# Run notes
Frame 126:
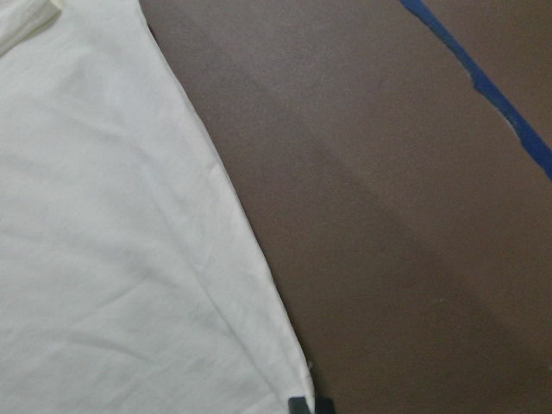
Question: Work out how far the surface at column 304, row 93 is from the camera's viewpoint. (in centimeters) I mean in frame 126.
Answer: 24.2 centimetres

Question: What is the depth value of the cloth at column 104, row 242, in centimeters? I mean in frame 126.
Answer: 24.6 centimetres

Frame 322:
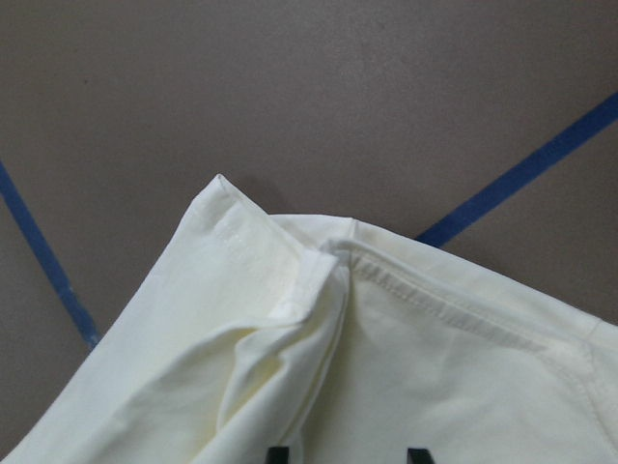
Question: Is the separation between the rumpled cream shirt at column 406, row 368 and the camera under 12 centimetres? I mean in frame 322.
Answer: No

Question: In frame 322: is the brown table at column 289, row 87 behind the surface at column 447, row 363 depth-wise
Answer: Yes

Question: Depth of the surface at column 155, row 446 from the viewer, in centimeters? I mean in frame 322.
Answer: 20.1 centimetres

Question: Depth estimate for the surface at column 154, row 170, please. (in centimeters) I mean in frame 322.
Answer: 24.0 centimetres

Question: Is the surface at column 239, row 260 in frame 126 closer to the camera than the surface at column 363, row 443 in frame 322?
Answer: No

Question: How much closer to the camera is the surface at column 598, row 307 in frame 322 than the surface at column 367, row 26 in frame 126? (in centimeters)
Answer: 5.4 centimetres

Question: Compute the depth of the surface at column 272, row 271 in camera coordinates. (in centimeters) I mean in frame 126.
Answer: 22.5 centimetres

